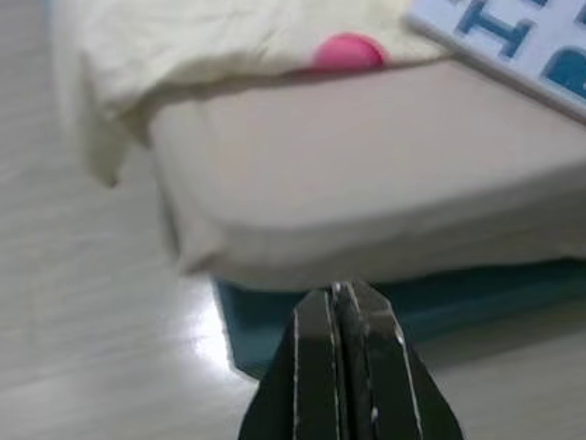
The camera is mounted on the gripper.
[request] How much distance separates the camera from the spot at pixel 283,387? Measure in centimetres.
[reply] Around 7.7 cm
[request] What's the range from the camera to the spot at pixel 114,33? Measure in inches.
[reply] Around 15.6 in
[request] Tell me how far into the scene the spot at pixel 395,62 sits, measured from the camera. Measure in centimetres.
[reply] Around 38.2 cm
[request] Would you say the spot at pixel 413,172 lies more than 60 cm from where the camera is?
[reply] No
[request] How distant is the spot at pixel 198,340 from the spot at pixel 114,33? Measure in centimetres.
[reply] Around 45.8 cm
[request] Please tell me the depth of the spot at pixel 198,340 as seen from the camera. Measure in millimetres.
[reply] Around 751 mm
